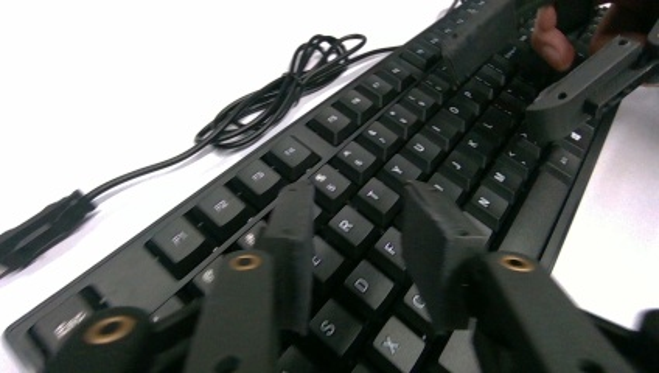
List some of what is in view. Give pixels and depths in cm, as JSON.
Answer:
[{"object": "letter keys", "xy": [380, 196], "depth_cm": 14.1}]

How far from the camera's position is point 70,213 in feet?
0.433

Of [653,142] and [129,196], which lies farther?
[653,142]

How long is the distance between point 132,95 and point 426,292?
0.184 meters

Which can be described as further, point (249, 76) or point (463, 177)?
point (249, 76)

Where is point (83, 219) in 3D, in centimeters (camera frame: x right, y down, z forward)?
(-10.4, 1.4, 14.1)

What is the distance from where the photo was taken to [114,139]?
6.56 inches

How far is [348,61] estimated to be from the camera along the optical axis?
0.215 m

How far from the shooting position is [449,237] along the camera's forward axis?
7.2cm

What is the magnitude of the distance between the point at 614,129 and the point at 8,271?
1.073 feet

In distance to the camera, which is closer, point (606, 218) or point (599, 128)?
point (606, 218)

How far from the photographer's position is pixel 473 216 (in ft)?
0.470

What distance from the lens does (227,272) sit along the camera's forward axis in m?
0.065

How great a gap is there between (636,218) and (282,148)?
0.190 metres

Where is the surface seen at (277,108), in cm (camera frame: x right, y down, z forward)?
(-2.8, -4.2, 18.0)

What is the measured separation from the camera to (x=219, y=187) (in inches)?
5.20

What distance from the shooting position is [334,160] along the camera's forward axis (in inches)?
5.97

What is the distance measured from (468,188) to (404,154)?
33 millimetres
